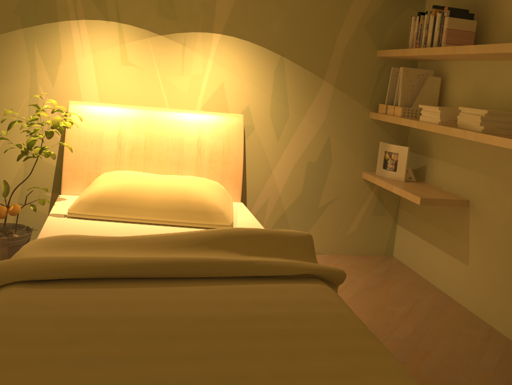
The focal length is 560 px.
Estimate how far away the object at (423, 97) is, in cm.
335.5
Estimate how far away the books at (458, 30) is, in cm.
296.7
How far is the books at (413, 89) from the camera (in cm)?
337.2
